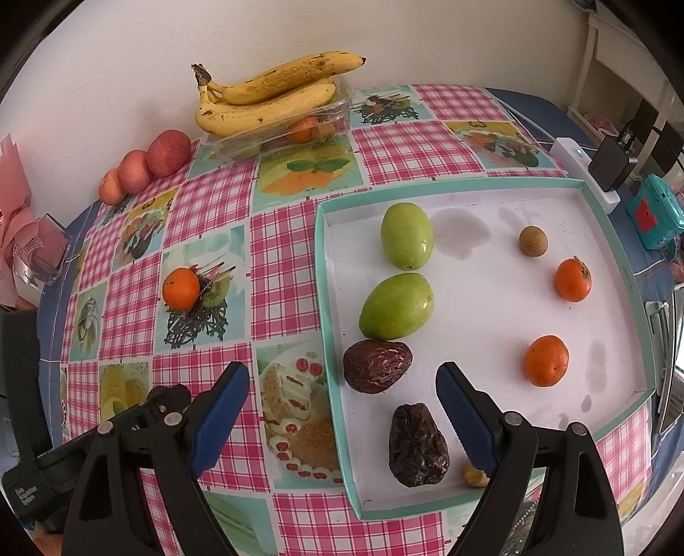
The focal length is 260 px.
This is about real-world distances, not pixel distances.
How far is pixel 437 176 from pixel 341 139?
0.13 meters

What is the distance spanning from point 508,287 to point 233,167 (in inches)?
13.25

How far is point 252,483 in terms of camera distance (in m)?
0.16

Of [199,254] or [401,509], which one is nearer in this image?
[401,509]

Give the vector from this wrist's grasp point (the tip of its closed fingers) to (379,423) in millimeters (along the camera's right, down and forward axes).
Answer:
(25, 51, 31)

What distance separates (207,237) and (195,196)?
8.3 cm

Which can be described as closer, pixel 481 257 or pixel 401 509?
pixel 401 509

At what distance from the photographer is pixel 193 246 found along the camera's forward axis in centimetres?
24.7

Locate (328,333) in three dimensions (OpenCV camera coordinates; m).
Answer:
(-0.008, 0.026, 0.169)

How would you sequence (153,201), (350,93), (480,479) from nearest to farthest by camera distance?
(480,479), (350,93), (153,201)

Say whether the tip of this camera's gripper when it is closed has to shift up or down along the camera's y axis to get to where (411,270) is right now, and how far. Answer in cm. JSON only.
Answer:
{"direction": "up", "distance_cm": 5.3}

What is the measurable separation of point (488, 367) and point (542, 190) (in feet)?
0.61

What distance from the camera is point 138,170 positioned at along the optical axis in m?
0.30

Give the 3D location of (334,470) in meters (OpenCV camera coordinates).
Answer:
(-0.004, 0.124, 0.155)

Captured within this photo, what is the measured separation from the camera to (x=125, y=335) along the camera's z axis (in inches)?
8.93

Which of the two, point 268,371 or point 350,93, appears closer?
point 268,371

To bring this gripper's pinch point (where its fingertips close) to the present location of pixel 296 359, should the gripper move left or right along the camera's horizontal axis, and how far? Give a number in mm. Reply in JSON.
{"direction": "left", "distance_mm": 34}

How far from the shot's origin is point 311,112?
8.60 inches

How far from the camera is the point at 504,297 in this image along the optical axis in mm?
176

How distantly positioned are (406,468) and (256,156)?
0.36 meters

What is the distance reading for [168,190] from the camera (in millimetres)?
308

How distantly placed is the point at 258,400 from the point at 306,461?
2.33 inches

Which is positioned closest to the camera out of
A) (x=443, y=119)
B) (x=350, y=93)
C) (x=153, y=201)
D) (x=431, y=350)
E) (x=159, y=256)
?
(x=431, y=350)

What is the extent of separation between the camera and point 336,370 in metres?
0.16

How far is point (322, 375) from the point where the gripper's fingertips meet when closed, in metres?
0.06

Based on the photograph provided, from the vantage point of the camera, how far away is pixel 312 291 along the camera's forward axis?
0.21 metres

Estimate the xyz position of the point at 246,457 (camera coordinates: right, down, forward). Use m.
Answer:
(-0.073, 0.127, 0.165)
